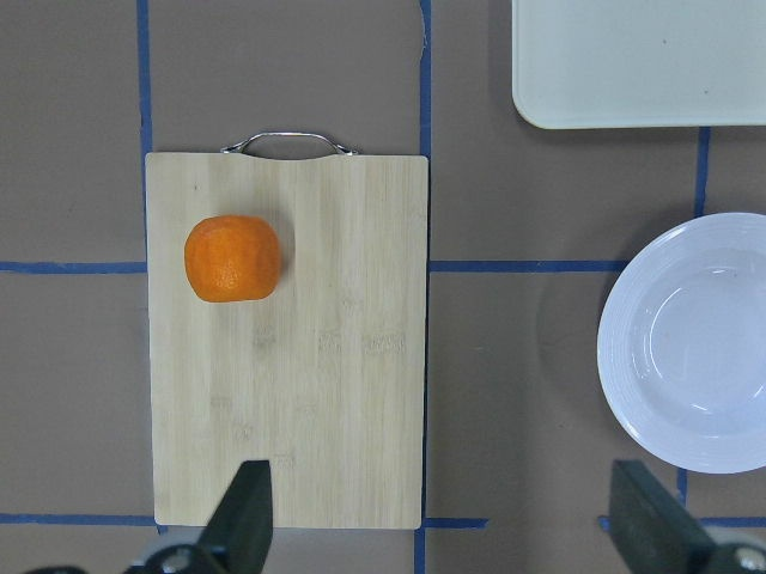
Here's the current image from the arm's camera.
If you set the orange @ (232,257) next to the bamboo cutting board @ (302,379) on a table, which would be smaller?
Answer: orange
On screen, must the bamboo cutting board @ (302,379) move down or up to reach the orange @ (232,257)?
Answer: up
